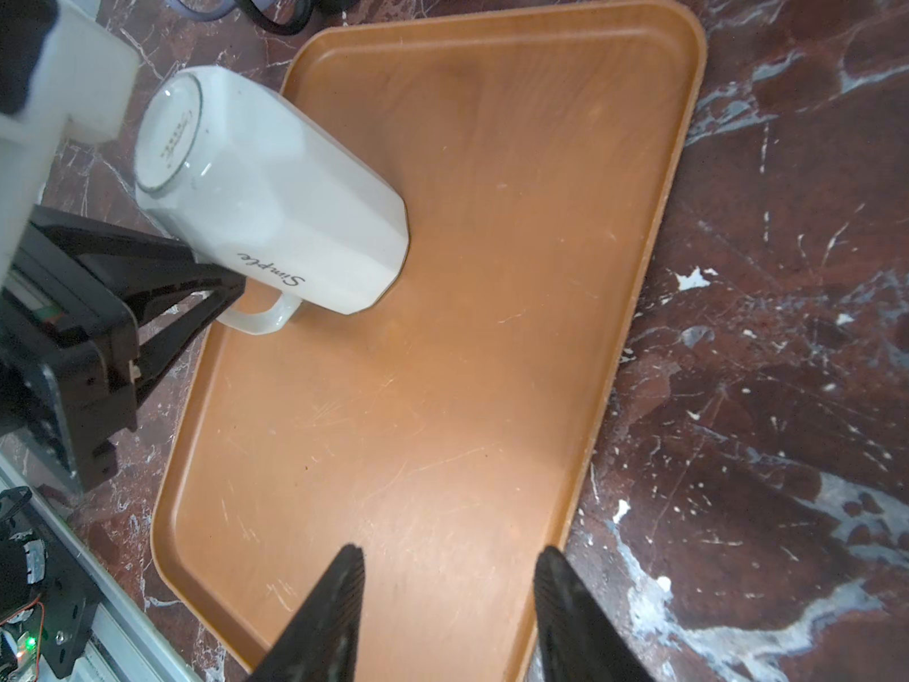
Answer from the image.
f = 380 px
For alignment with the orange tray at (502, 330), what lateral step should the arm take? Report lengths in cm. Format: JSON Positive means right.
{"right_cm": 3.3}

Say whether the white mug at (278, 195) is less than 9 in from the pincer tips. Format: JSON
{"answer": true}

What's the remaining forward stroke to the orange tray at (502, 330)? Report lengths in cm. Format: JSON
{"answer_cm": 11.9}

